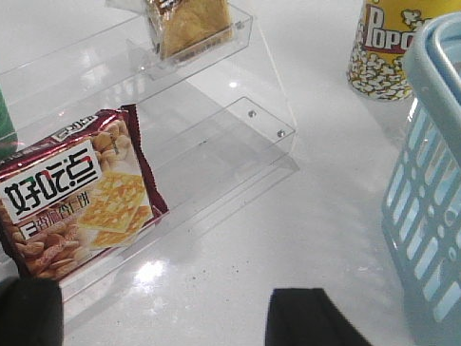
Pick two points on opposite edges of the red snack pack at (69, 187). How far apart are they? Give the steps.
Real size ~ 11.0 cm
Endpoints: (44, 138), (102, 252)
Size in pixels = sqrt((102 - 44)**2 + (252 - 138)**2) = 128 px
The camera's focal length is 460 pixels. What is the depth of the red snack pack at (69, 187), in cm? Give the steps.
Distance = focal length * real size / size in pixels = 460 * 11.0 / 128 = 39.5 cm
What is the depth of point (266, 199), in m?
0.479
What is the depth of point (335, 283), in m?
0.417
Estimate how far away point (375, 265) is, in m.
0.428
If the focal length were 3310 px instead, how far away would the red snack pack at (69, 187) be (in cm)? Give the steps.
Distance = focal length * real size / size in pixels = 3310 * 11.0 / 128 = 284.5 cm
